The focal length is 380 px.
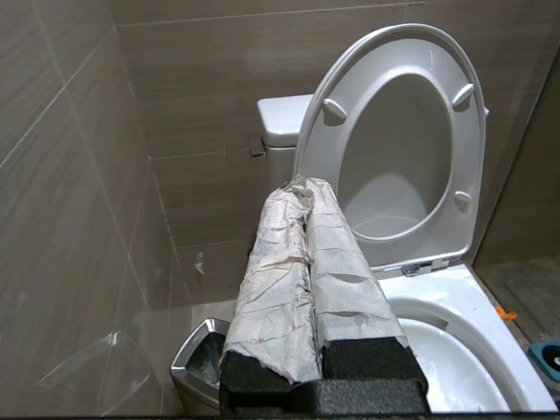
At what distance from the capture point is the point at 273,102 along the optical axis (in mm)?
785

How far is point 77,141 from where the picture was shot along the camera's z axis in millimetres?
492

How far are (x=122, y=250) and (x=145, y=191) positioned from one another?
252mm

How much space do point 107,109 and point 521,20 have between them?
2.934 feet

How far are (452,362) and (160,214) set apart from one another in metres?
0.765

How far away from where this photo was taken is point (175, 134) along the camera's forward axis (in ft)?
2.995

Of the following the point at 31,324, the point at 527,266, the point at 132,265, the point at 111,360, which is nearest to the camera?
the point at 31,324

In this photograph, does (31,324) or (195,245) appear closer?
(31,324)

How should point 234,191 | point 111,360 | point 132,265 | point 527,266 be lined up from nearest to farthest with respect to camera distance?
1. point 111,360
2. point 132,265
3. point 234,191
4. point 527,266

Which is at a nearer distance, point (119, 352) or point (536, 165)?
point (119, 352)

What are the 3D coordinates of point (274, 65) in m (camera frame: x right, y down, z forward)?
(-0.013, -0.321, 0.846)

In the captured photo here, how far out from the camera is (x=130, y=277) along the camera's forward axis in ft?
2.184

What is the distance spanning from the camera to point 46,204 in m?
0.391

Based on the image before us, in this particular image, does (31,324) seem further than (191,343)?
No

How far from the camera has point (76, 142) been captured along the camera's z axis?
1.600 feet

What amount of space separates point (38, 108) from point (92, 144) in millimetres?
150

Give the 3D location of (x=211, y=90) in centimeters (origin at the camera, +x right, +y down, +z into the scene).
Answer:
(-15.6, -27.1, 85.8)

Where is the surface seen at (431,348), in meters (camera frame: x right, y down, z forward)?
(0.320, 0.294, 0.812)

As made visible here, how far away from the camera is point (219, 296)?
4.275 feet

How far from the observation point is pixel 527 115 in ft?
3.318

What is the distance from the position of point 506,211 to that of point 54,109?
1.233 metres

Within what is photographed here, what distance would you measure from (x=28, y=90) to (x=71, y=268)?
0.658 ft

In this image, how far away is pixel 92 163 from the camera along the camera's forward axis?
0.536m
